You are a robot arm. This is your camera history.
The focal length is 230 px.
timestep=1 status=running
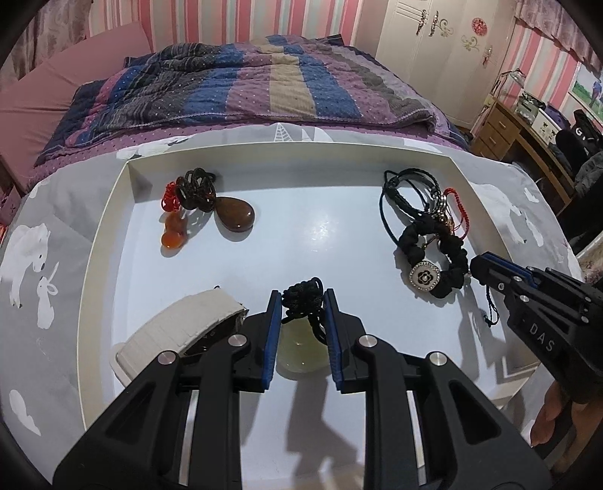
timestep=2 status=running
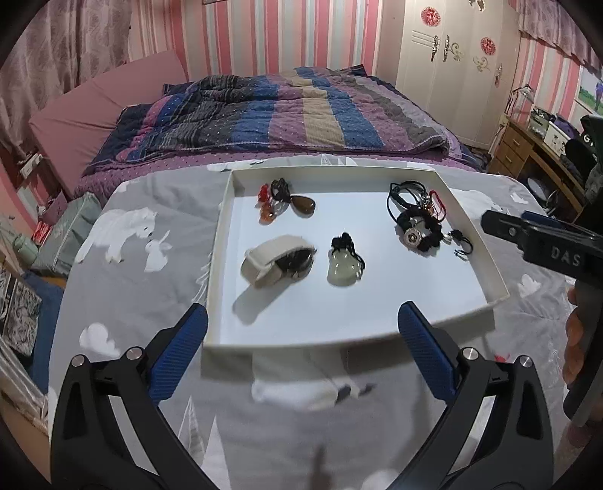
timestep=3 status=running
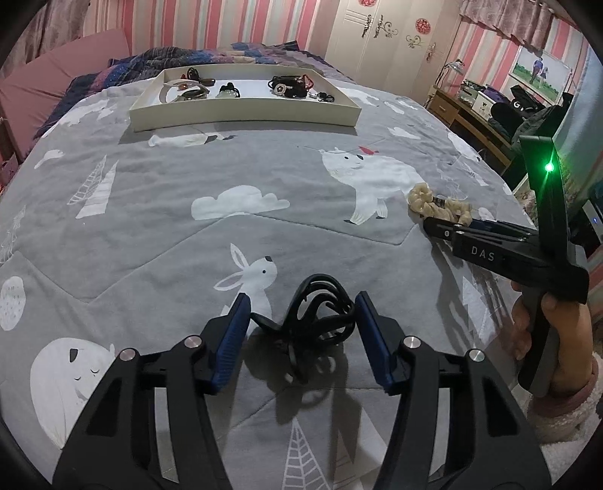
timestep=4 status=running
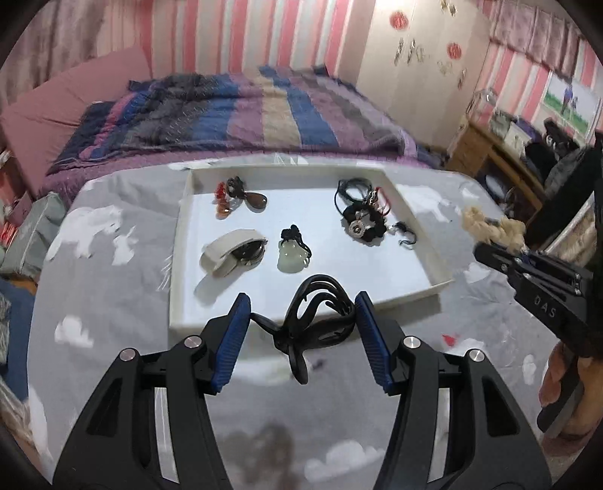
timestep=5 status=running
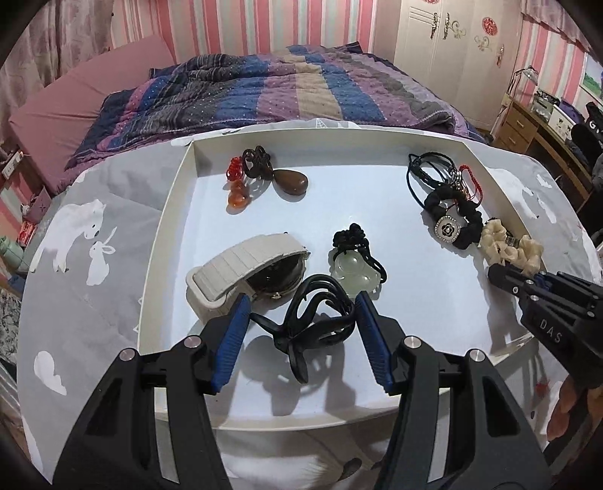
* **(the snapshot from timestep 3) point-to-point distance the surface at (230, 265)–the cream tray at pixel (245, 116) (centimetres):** 21.4
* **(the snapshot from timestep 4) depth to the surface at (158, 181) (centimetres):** 32.9
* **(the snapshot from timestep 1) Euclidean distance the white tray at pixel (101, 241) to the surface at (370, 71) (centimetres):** 156.6
